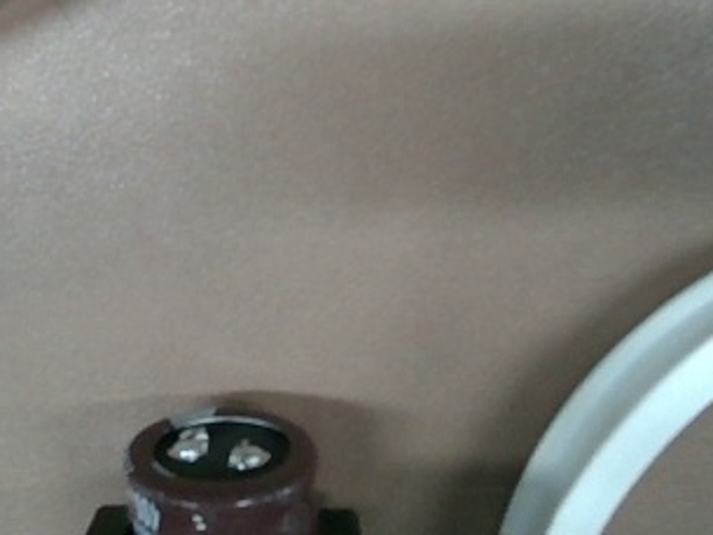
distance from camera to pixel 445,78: 5.9 inches
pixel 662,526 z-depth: 6.4 inches
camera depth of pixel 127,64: 5.9 inches
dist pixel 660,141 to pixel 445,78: 1.4 inches
